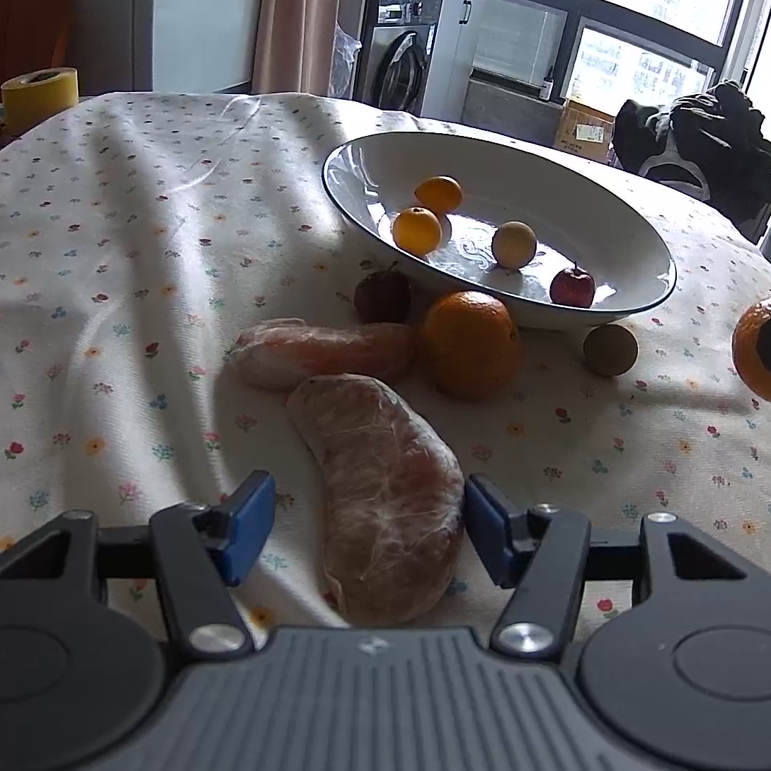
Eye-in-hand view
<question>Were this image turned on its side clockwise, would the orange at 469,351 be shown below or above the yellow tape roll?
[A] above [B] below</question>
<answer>B</answer>
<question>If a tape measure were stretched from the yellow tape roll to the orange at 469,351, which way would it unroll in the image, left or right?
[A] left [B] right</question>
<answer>B</answer>
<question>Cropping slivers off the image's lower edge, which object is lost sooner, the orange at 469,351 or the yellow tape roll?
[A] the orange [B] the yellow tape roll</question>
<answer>A</answer>
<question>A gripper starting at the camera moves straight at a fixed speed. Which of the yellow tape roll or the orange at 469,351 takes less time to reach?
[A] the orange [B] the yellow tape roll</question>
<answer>A</answer>
